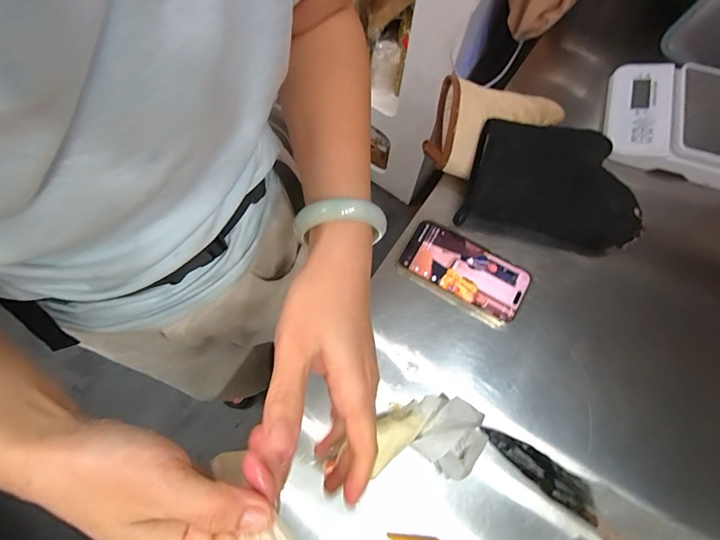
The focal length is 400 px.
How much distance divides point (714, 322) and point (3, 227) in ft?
3.593

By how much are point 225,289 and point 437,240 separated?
0.899ft

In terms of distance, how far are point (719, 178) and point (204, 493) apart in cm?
68.4

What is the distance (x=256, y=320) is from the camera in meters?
0.472

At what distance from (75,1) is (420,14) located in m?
0.768

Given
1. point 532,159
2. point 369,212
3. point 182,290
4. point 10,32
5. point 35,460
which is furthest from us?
point 532,159

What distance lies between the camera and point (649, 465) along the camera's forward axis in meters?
0.886

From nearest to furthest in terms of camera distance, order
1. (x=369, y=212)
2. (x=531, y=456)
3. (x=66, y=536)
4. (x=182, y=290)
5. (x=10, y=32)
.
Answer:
1. (x=10, y=32)
2. (x=369, y=212)
3. (x=182, y=290)
4. (x=531, y=456)
5. (x=66, y=536)

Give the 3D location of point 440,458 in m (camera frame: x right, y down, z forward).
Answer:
(0.087, 0.203, 0.432)

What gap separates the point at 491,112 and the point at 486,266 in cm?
20.7

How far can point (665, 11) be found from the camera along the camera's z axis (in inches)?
26.46

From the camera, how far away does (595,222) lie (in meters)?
0.515

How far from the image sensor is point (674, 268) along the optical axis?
849 mm

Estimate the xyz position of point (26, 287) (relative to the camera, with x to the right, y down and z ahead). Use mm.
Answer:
(-243, 13, 292)

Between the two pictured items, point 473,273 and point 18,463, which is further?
point 473,273

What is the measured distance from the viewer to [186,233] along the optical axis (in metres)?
0.291

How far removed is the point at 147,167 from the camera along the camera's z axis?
200 mm

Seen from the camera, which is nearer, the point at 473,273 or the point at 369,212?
the point at 369,212

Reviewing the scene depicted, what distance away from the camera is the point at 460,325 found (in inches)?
19.60

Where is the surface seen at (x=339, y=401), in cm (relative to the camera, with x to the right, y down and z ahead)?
(-1.1, 7.3, 22.3)

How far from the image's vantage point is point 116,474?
0.587 ft

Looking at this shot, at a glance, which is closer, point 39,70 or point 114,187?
point 39,70

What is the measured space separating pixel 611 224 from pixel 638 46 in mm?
444
